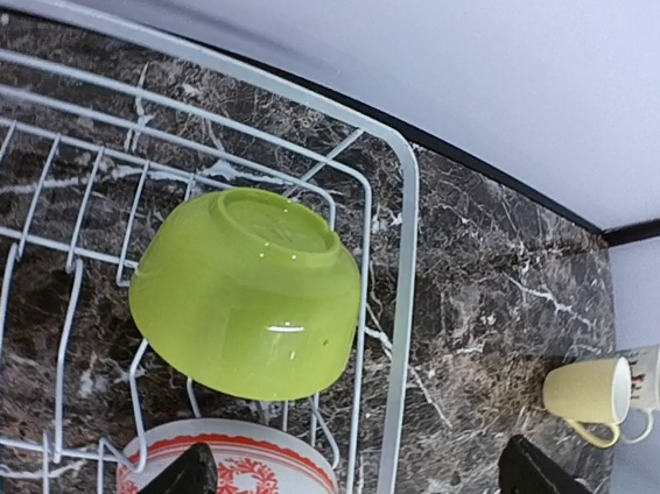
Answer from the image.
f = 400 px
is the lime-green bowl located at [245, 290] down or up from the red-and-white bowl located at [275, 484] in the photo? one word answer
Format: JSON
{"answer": "up"}
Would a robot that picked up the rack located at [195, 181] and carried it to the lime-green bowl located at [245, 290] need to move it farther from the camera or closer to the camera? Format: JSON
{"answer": "closer"}
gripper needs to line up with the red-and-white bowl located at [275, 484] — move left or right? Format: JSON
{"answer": "left"}
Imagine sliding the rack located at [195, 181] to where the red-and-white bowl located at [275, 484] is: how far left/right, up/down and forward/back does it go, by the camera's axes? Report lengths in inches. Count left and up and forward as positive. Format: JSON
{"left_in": -2.9, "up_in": -5.5, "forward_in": -4.5}
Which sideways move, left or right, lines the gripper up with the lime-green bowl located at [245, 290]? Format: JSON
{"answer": "left"}
